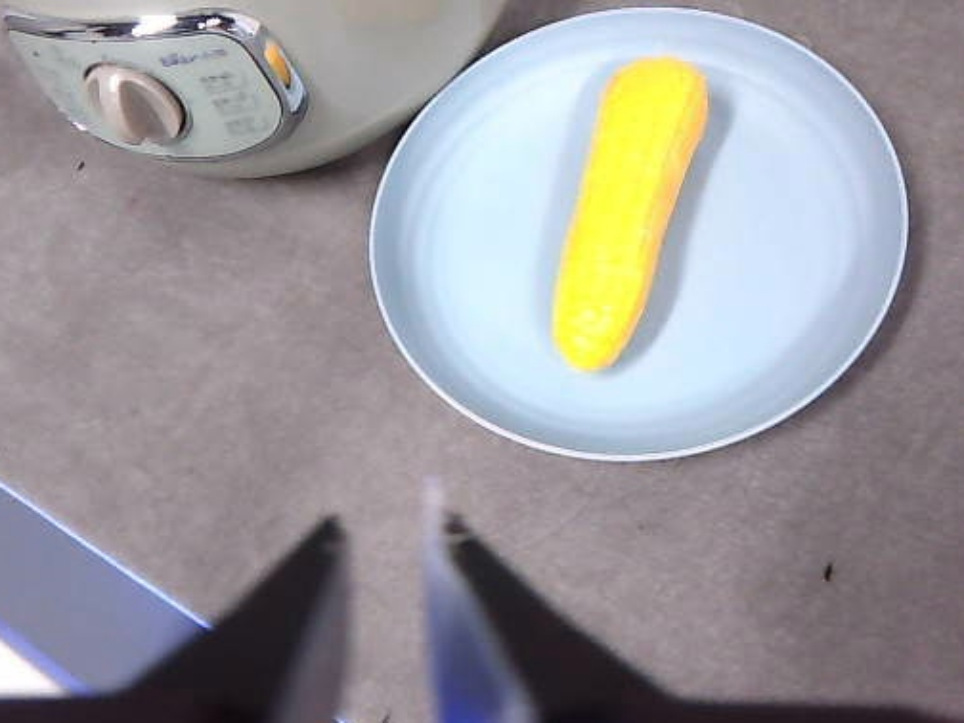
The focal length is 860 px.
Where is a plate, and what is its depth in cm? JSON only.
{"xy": [787, 238], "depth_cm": 33.5}
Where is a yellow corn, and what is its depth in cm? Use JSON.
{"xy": [655, 100], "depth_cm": 33.3}
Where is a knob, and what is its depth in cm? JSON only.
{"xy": [136, 108], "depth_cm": 34.0}
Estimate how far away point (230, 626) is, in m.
0.09
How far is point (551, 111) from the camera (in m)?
0.38
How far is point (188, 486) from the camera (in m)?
0.36
